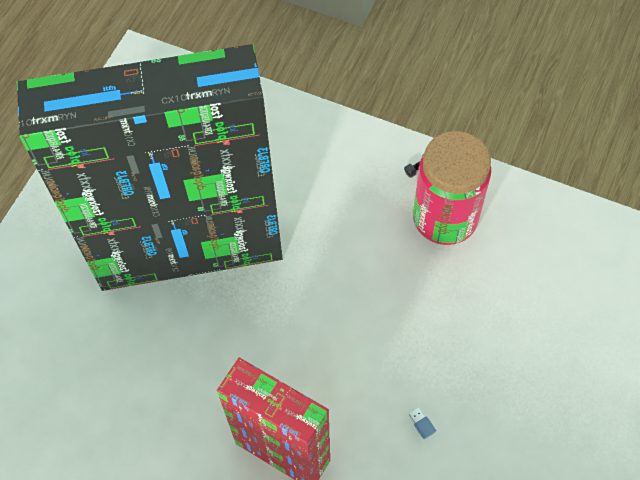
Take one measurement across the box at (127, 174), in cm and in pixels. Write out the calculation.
Real size ~ 20.0 cm
Edge pixels: (47, 188), (269, 152)
Size in the image = sqrt((269 - 47)**2 + (188 - 152)**2) = 225 px
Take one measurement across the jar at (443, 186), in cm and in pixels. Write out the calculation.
Real size ~ 7.0 cm
Edge pixels: (417, 181), (485, 194)
Size in the image = sqrt((485 - 417)**2 + (194 - 181)**2) = 69 px
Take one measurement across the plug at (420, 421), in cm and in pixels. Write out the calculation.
Real size ~ 3.0 cm
Edge pixels: (413, 410), (430, 435)
Size in the image = sqrt((430 - 413)**2 + (435 - 410)**2) = 30 px
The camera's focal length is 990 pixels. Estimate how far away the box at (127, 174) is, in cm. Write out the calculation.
Distance = focal length * real size / size in the image = 990 * 20.0 / 225 = 88.0 cm
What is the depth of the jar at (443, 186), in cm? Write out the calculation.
Distance = focal length * real size / size in the image = 990 * 7.0 / 69 = 100.4 cm
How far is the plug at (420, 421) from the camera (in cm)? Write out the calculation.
Distance = focal length * real size / size in the image = 990 * 3.0 / 30 = 99.0 cm
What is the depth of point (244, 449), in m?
0.996
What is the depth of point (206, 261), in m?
1.059
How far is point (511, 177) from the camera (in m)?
1.133
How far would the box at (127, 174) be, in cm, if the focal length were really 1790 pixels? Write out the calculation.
Distance = focal length * real size / size in the image = 1790 * 20.0 / 225 = 159.1 cm
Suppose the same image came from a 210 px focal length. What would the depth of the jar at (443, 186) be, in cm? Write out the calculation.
Distance = focal length * real size / size in the image = 210 * 7.0 / 69 = 21.3 cm
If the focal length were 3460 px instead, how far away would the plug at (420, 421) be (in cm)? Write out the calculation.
Distance = focal length * real size / size in the image = 3460 * 3.0 / 30 = 346.0 cm
